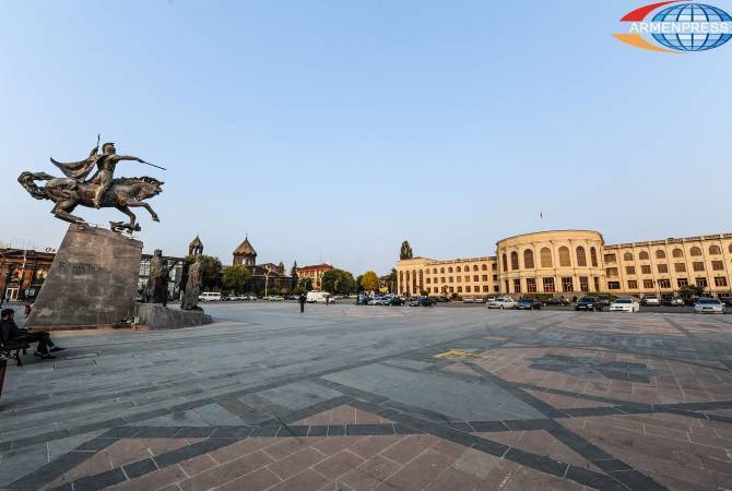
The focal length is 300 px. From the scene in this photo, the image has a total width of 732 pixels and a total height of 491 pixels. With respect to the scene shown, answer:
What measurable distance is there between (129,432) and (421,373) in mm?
5189

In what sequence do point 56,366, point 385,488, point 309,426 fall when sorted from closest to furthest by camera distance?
1. point 385,488
2. point 309,426
3. point 56,366

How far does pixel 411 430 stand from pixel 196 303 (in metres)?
18.0

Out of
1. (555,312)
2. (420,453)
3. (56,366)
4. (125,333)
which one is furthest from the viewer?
(555,312)

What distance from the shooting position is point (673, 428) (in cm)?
396

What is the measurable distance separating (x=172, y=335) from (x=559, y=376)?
1361 centimetres

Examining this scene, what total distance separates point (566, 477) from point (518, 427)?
3.89 ft

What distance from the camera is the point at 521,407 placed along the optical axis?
473 centimetres

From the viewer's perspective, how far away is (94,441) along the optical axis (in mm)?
3588

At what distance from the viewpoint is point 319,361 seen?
7805 mm

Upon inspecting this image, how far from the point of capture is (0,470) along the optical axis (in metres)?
2.96

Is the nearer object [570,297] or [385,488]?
[385,488]

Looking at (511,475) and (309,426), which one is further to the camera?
(309,426)

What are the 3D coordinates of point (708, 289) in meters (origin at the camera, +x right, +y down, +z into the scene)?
(70.47, 9.10, 61.94)

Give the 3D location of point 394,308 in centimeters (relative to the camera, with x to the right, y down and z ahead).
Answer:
(384, 834, 3997)

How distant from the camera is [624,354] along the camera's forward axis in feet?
29.2

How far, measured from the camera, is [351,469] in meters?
3.04

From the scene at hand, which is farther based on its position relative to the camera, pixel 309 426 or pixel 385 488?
pixel 309 426

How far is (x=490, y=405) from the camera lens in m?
4.82

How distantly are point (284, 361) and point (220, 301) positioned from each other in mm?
60378

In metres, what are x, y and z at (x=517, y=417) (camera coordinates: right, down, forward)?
(2.19, 2.49, 4.35)

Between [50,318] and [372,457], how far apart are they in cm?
1602

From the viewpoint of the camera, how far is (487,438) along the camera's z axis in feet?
12.2
